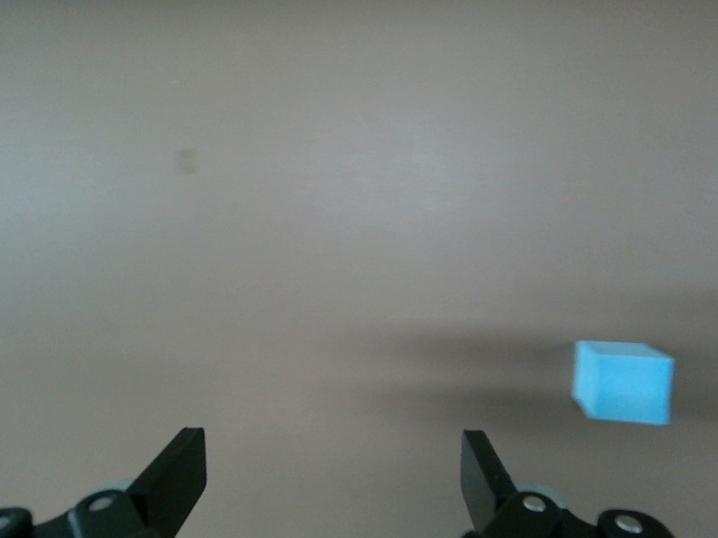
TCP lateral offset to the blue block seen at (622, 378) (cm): right 24
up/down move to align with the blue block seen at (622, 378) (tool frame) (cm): down 5
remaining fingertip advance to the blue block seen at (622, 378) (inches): 9
